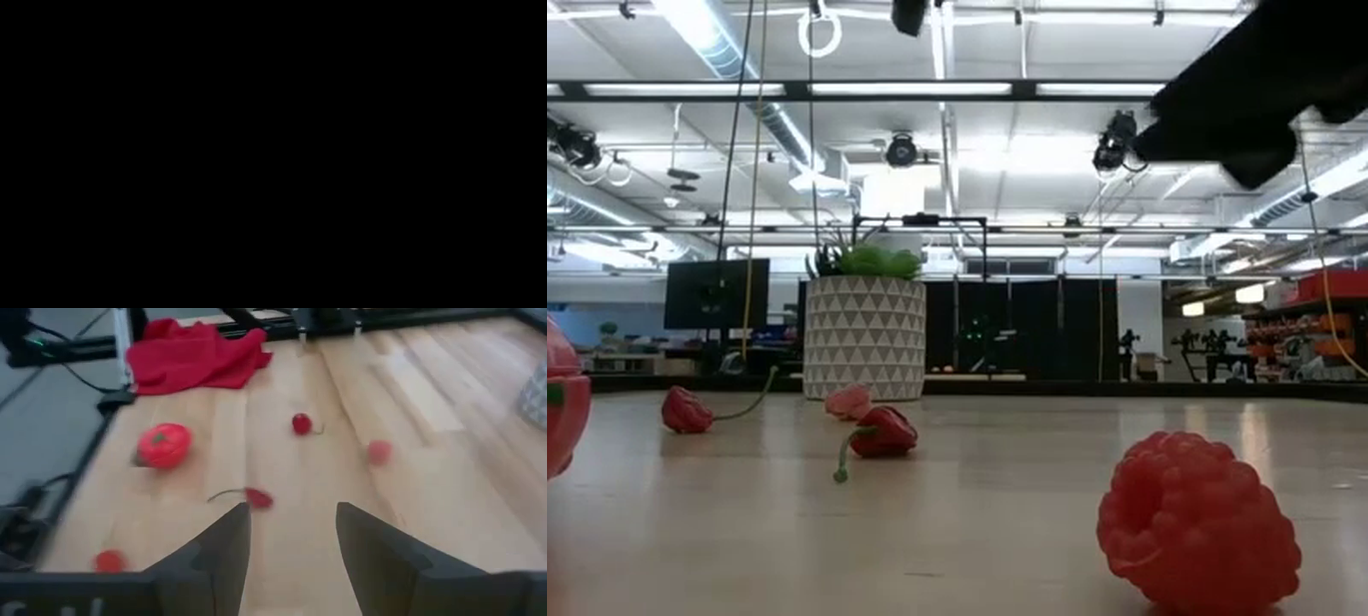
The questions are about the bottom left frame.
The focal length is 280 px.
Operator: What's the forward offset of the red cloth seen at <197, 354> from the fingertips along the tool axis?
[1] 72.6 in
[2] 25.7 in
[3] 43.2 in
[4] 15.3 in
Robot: [4] 15.3 in
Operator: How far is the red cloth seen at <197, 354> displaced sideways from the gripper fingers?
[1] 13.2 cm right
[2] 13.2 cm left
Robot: [2] 13.2 cm left
